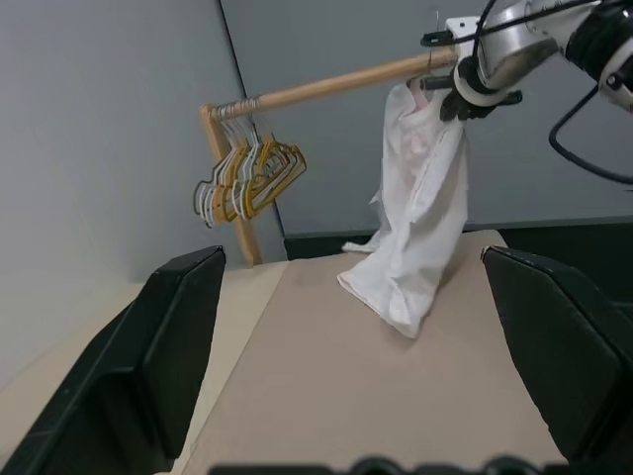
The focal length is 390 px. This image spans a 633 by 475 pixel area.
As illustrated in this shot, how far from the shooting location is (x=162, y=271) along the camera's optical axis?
78 millimetres

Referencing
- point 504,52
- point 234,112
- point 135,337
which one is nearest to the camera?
point 135,337

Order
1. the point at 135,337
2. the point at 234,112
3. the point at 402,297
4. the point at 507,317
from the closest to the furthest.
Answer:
the point at 135,337
the point at 507,317
the point at 402,297
the point at 234,112

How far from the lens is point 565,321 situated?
0.071 metres

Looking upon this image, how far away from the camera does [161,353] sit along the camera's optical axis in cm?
6.5

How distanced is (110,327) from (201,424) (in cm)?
38.4

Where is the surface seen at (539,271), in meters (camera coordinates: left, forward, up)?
(-0.046, 0.079, -0.006)

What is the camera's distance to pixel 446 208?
0.517 metres

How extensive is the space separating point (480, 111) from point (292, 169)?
418 millimetres

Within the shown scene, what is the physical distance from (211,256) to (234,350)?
0.451m

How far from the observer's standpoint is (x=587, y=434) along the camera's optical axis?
6.5 centimetres

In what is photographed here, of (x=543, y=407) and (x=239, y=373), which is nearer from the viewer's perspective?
(x=543, y=407)

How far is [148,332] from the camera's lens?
0.065 meters

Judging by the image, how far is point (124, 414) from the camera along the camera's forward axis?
0.205 feet

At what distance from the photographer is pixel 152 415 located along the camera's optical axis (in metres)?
0.065

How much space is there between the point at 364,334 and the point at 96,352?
0.440m

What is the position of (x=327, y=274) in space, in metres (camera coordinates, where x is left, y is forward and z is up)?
(-0.020, 0.665, -0.058)

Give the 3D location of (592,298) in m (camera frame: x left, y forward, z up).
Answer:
(-0.050, 0.069, -0.010)

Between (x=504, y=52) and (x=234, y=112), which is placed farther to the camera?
(x=234, y=112)

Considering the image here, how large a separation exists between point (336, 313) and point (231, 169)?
0.322 meters

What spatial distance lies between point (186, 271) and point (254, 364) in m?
0.424

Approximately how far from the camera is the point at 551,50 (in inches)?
13.93

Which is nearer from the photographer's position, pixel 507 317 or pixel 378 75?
pixel 507 317
